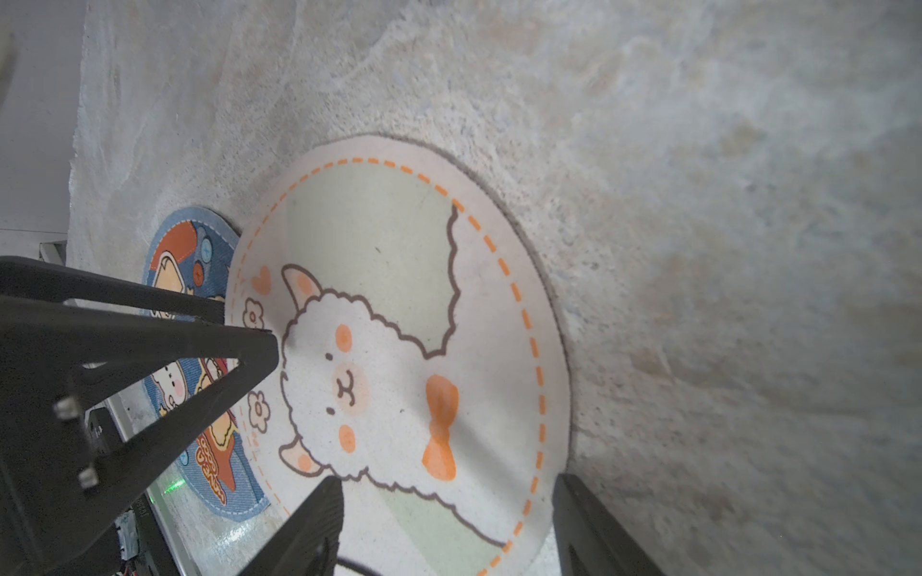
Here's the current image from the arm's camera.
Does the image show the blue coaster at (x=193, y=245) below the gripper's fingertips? no
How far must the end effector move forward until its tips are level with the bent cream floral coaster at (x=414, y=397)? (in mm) approximately 34 millimeters
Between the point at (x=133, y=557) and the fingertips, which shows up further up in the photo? the fingertips
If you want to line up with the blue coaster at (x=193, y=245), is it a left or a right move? left
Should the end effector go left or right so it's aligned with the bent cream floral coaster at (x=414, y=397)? left
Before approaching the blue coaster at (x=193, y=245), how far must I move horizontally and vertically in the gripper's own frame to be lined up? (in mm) left 159 millimeters and up 27 millimeters
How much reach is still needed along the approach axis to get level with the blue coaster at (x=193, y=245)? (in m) approximately 0.129 meters
